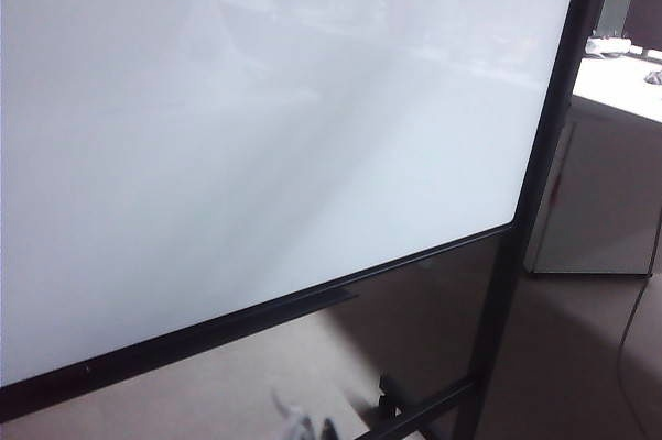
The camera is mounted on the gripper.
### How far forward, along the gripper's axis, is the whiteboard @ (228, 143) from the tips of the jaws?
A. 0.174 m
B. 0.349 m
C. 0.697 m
B. 0.349 m

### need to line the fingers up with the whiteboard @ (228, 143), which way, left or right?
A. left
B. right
A. left

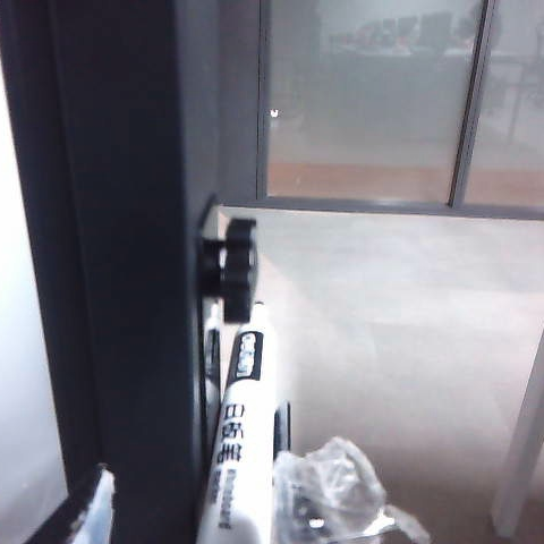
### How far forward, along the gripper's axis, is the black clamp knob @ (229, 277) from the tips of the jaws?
0.021 m

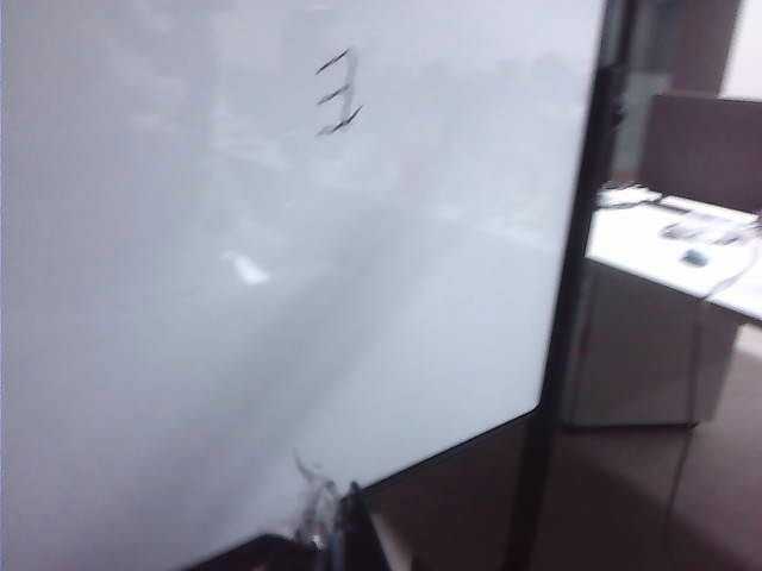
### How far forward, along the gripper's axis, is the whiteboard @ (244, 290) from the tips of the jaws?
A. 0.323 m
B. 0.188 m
A. 0.323 m

